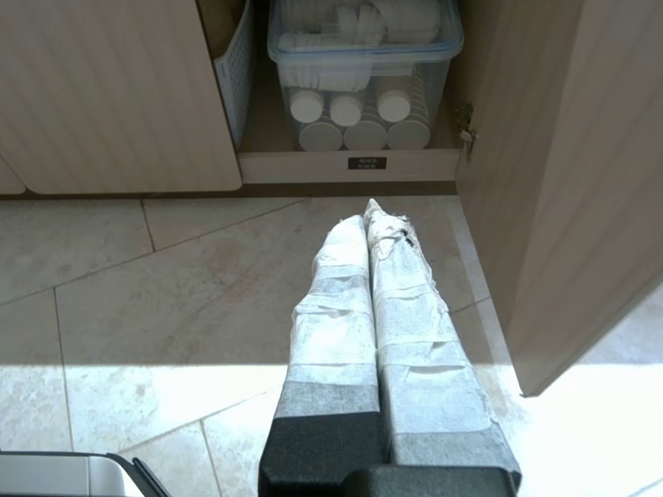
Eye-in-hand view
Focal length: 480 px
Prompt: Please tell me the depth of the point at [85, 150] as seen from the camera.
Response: Approximately 830 mm.

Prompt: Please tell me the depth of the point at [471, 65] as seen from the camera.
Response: Approximately 774 mm.

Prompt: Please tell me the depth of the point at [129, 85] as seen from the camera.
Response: Approximately 717 mm.

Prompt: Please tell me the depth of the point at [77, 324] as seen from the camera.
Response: Approximately 817 mm.

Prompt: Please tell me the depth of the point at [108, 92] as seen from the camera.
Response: Approximately 727 mm.

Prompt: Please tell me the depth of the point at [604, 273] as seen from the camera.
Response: Approximately 465 mm.

